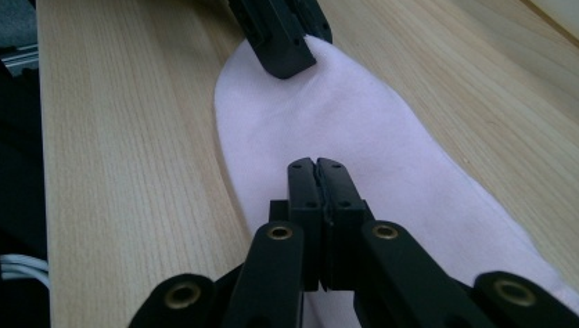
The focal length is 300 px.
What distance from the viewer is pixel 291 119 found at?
112 mm

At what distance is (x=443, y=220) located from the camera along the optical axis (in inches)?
3.77

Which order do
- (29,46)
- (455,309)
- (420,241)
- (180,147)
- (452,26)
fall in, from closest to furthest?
(455,309) < (420,241) < (180,147) < (452,26) < (29,46)

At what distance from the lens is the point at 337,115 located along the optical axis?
108 millimetres

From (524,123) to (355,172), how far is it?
0.09m

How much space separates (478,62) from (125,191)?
0.584ft

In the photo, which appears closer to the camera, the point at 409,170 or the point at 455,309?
the point at 455,309

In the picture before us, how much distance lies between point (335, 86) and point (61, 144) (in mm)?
115

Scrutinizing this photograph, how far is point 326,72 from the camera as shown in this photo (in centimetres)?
11.6

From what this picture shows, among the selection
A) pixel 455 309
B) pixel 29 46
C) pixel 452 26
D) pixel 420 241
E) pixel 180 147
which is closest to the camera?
pixel 455 309

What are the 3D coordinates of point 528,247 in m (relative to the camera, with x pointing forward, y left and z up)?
(0.103, -0.082, -0.028)

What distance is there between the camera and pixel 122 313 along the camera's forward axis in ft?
0.31

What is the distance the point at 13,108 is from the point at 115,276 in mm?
173

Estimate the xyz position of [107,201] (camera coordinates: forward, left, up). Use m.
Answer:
(0.112, 0.069, -0.014)

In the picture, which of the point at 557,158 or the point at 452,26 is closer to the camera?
the point at 557,158

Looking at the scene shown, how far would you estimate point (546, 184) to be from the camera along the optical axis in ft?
0.40

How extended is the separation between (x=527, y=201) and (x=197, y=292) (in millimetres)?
127

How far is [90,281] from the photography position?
0.323ft

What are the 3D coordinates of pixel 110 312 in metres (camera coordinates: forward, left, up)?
(0.094, 0.057, -0.047)

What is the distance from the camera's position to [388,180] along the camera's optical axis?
0.334ft

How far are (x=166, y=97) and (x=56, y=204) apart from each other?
62 mm

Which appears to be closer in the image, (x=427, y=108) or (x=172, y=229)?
(x=172, y=229)

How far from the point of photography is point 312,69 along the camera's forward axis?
0.395 feet
